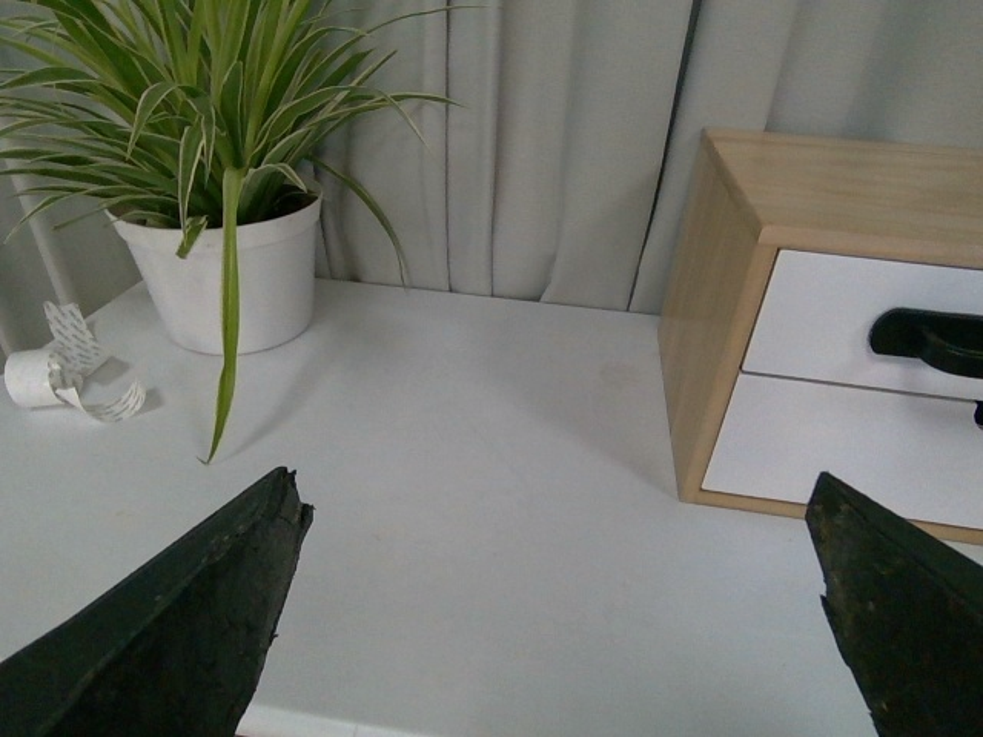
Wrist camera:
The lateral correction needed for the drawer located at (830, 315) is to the right.
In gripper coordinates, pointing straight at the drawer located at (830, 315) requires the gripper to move down.
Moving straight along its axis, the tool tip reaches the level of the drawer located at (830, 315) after 24.2 centimeters.
